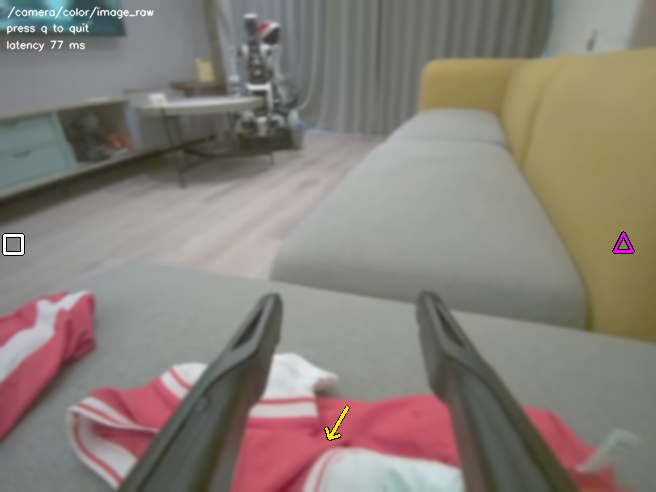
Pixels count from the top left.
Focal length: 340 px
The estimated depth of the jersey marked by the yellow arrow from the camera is twenty-two centimetres.
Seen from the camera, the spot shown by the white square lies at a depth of one hundred fifty-three centimetres.
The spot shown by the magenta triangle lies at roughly forty-seven centimetres from the camera.
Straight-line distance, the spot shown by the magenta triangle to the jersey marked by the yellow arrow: fifty-two centimetres.
